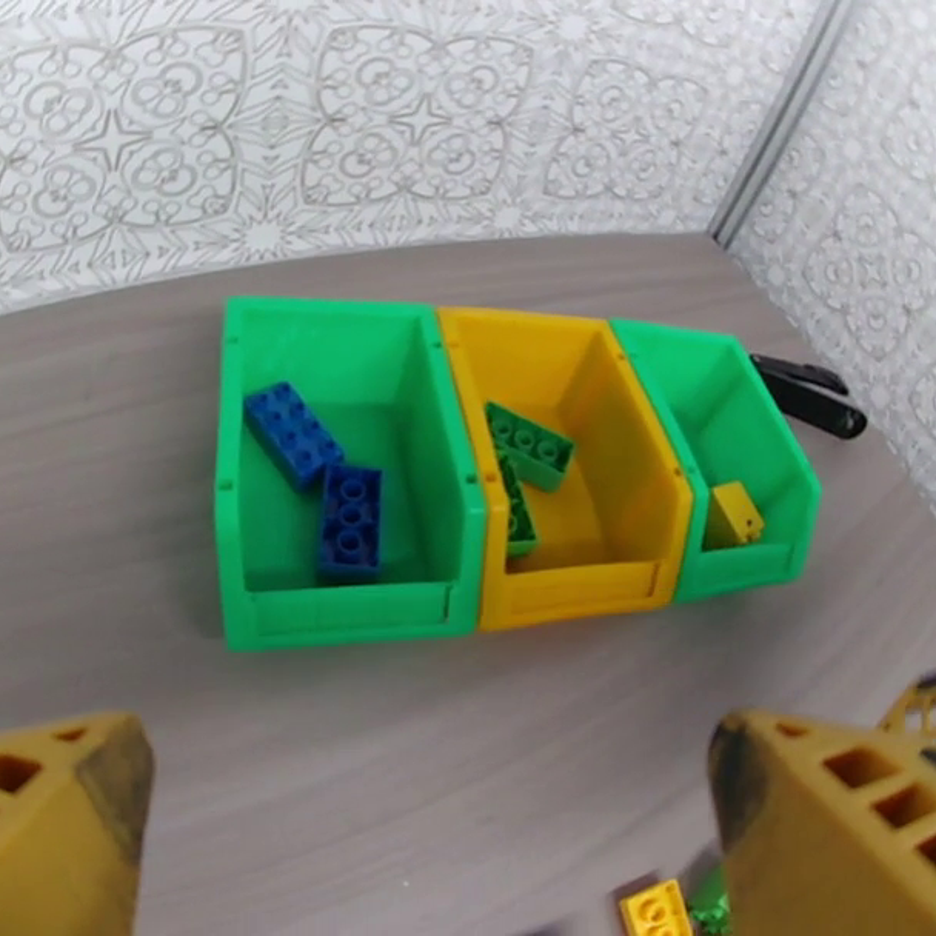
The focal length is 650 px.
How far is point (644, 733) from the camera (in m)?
0.32
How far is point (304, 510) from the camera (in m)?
0.36
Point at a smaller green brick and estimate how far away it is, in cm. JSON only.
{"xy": [539, 453], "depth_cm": 39.4}
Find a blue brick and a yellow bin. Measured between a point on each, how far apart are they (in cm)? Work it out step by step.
Blue brick: pixel (282, 421), depth ≈ 36.6 cm
Yellow bin: pixel (611, 528), depth ≈ 38.8 cm
Offset in the image plane ≈ 20.9 cm
Depth offset = 38.8 − 36.6 = 2.2 cm
Total distance = √(offset in the image plane² + depth offset²) = √(20.9² + 2.2²) = 21.0 cm
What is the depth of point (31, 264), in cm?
40.9
